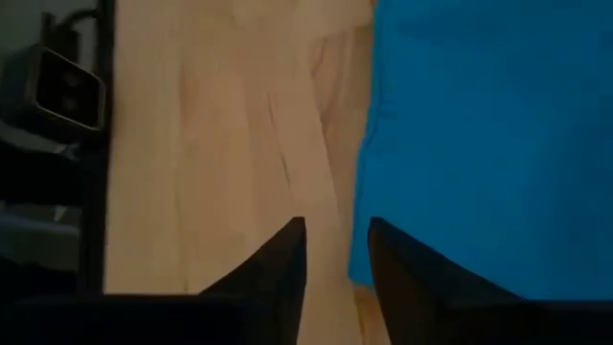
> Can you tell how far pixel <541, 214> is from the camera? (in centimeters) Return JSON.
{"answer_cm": 14.6}
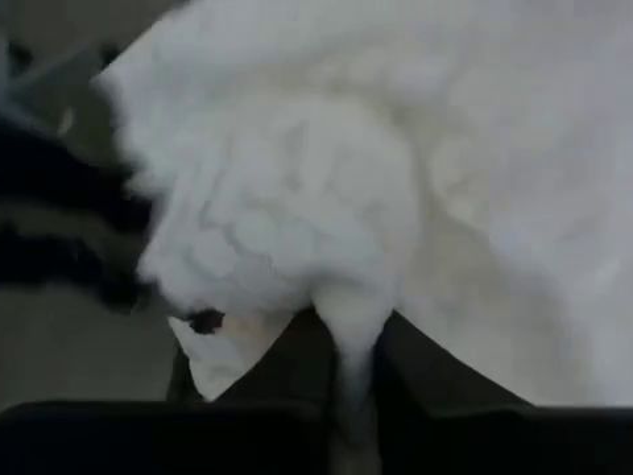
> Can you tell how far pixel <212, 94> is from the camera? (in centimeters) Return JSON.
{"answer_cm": 12.1}
